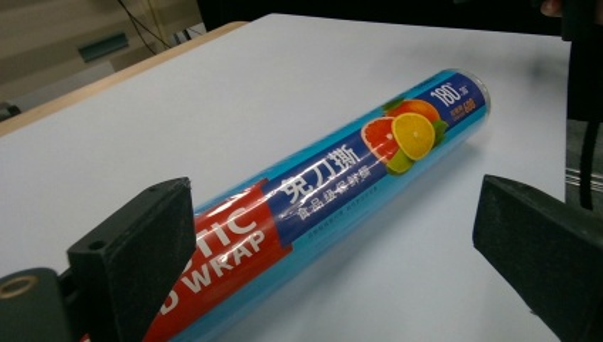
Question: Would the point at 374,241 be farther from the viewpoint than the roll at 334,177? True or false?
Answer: true

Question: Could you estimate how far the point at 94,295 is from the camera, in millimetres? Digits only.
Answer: 58

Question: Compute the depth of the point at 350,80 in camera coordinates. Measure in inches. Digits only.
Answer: 14.2

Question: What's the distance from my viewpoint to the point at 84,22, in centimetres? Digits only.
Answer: 120.3

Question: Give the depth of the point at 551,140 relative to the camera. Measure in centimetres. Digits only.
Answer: 24.9

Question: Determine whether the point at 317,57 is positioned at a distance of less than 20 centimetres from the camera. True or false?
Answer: false

